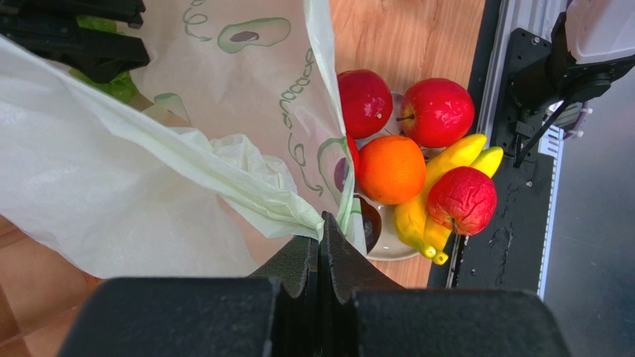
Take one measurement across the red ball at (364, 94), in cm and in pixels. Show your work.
Actual size ≈ 6.9 cm
Endpoints: (361, 69), (371, 134)
Apparent size = √((371 - 361)² + (134 - 69)²) = 66 px
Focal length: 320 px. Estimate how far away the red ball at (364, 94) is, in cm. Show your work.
Distance from the camera = focal length · actual size / apparent size = 320 · 6.9 / 66 = 33.5 cm
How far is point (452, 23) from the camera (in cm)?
46.2
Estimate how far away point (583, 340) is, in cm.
42.7
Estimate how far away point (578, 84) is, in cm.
35.6
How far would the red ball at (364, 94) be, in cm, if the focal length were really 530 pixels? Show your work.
Distance from the camera = focal length · actual size / apparent size = 530 · 6.9 / 66 = 55.4 cm
